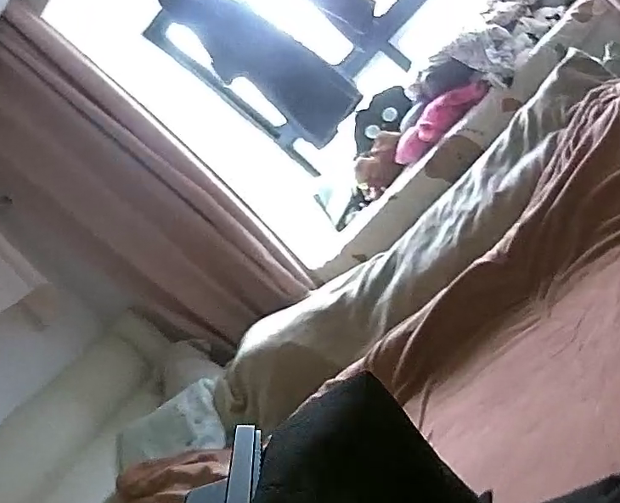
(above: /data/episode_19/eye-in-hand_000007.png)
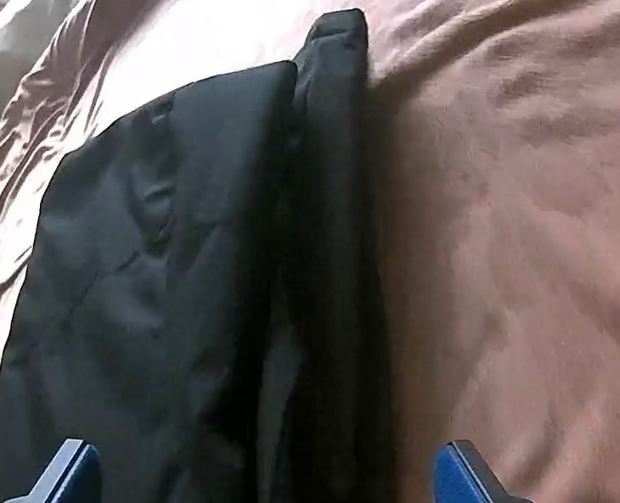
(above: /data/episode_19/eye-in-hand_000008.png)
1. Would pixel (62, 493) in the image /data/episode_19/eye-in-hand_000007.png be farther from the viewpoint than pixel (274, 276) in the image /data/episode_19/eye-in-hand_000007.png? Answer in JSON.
{"estimate": false}
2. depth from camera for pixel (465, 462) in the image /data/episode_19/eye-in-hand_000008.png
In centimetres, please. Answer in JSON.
{"estimate_cm": 10}
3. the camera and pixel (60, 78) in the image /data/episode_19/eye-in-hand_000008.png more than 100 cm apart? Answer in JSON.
{"estimate": false}
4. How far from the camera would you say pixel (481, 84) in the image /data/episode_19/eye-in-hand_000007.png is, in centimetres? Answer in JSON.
{"estimate_cm": 173}
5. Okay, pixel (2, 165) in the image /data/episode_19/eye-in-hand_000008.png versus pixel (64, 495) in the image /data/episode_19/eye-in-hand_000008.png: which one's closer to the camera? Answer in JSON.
{"estimate": "pixel (64, 495) in the image /data/episode_19/eye-in-hand_000008.png"}
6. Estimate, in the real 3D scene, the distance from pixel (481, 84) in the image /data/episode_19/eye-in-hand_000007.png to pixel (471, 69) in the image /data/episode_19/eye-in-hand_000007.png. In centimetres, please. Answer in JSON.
{"estimate_cm": 8}
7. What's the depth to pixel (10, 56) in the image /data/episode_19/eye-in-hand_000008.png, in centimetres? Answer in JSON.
{"estimate_cm": 101}
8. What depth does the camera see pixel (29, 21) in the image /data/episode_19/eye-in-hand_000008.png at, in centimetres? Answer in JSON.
{"estimate_cm": 100}
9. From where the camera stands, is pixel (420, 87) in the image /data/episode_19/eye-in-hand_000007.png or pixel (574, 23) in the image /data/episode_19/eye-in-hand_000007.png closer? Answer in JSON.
{"estimate": "pixel (574, 23) in the image /data/episode_19/eye-in-hand_000007.png"}
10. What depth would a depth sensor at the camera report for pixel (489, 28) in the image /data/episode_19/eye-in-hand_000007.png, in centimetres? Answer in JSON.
{"estimate_cm": 171}
